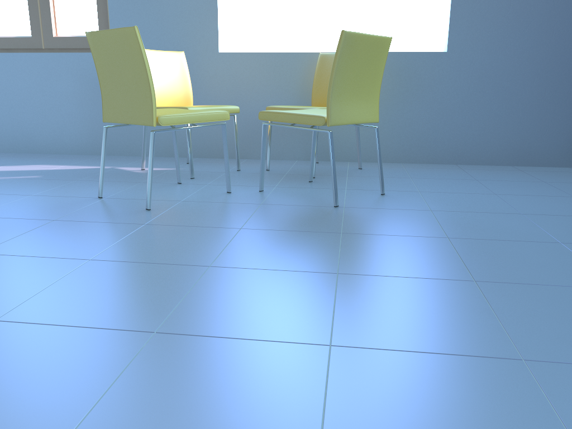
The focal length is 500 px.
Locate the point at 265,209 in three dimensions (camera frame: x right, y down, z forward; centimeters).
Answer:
(-9, -2, 202)

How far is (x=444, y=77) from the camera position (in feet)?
10.4

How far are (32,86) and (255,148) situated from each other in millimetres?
1669

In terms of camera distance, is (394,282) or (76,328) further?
(394,282)

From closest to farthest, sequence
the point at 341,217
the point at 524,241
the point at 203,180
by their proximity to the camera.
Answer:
the point at 524,241 < the point at 341,217 < the point at 203,180

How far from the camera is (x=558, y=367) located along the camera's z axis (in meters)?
0.88

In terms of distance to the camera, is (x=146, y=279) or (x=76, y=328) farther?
(x=146, y=279)

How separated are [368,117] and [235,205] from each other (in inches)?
27.6

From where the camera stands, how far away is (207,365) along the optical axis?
88 cm

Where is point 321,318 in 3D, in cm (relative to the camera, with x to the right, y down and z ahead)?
(8, 22, 107)

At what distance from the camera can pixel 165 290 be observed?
47.4 inches

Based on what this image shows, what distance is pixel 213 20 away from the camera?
3.27 meters

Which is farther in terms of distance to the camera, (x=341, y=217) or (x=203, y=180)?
(x=203, y=180)

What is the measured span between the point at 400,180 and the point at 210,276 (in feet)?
5.47

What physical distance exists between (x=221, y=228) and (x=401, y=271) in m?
0.68

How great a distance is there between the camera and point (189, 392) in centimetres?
80

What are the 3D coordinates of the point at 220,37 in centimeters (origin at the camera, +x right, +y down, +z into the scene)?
(-44, -120, 335)

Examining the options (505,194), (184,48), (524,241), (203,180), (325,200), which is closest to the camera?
(524,241)

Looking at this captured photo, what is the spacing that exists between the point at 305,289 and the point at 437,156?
234 centimetres

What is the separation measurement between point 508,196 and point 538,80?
121cm

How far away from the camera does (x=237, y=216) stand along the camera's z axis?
1910 millimetres

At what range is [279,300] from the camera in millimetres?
1155

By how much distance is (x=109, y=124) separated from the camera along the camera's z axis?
3537mm
